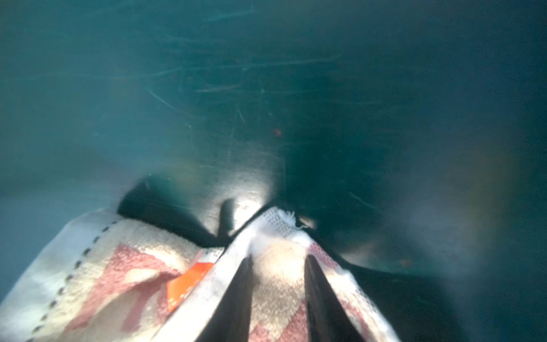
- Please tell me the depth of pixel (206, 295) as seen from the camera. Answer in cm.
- about 8.8 centimeters
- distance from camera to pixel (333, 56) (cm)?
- about 6.3 centimeters
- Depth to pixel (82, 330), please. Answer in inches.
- about 3.4 inches
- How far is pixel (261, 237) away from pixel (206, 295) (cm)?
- about 3.6 centimeters
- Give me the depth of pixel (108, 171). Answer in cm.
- about 9.9 centimeters
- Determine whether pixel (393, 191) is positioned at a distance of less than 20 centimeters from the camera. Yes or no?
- yes
